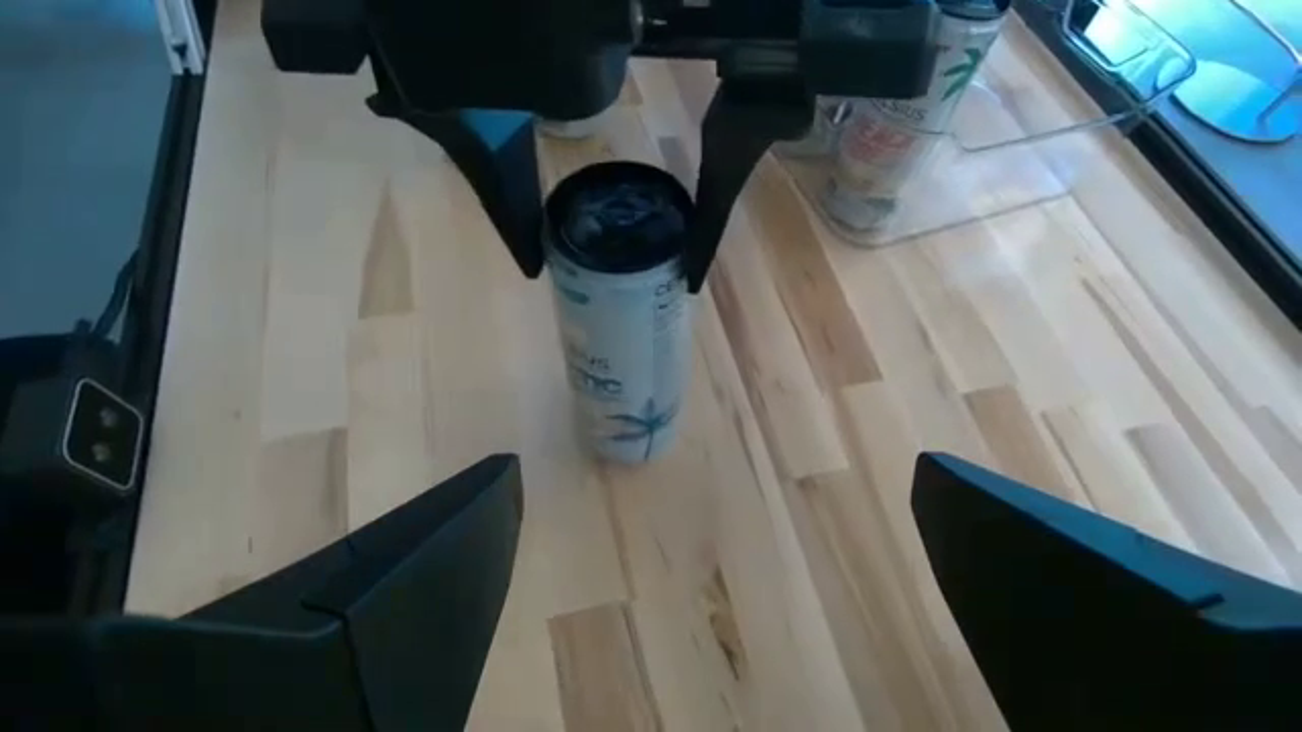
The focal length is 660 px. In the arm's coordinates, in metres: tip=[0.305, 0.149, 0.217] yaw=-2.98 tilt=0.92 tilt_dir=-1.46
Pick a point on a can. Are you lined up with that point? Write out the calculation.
Can: pixel (617, 206)
Spot straight below the gripper: (654, 670)
Error right in the picture ~ -0.023 m
Error up in the picture ~ 0.129 m
Picture right, in the arm's axes = (cos(yaw), sin(yaw)) = (cos(-2.98), sin(-2.98)) = (-0.987, -0.161)
Picture up, in the arm's axes = (-sin(yaw), cos(yaw)) = (0.161, -0.987)
Move = error right * picture right + error up * picture up = -0.023 * (-0.987, -0.161) + 0.129 * (0.161, -0.987) = (0.043, -0.124) m
Target = tip + move = (0.305, 0.149) + (0.043, -0.124) = (0.348, 0.025) m
Distance to move = sqrt(0.043**2 + (-0.124)**2) = 0.131 m
Lined up (within 0.02 m)? 0.131 >= 0.02, so no
